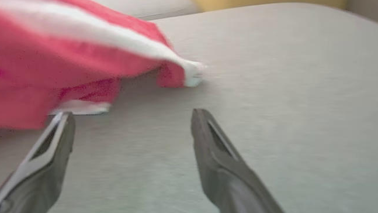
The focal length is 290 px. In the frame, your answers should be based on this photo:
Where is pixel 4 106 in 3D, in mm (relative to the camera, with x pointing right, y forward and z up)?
(-151, 214, 0)

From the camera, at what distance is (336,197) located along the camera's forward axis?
0.690 feet

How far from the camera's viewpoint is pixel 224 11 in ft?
1.689

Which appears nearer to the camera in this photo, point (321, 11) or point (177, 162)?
point (177, 162)

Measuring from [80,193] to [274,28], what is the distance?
34.2cm

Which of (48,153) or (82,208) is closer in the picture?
(48,153)

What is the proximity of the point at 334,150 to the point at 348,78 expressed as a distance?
10.9 centimetres

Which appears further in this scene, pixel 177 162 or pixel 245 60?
pixel 245 60

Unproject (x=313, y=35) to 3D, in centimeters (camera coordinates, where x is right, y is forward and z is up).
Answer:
(15.7, 40.5, 9.2)

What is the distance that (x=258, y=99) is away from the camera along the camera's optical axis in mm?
286

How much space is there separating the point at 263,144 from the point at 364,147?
2.84 inches

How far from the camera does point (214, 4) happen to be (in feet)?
2.351

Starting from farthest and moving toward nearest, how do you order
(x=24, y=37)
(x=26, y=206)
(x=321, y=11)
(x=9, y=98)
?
(x=321, y=11) → (x=9, y=98) → (x=24, y=37) → (x=26, y=206)

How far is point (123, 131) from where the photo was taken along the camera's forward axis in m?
0.249

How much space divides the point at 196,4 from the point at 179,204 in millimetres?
644

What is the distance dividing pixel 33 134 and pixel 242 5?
0.566m

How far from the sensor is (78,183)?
208 millimetres

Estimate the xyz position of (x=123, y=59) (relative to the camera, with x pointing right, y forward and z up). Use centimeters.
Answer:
(-5.8, 25.0, 4.2)

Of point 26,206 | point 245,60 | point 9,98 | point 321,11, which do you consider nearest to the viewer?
point 26,206

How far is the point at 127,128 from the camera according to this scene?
25.1 cm

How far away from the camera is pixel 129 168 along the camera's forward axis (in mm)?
220

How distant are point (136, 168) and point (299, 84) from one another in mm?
182

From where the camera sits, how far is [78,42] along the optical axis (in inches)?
8.81
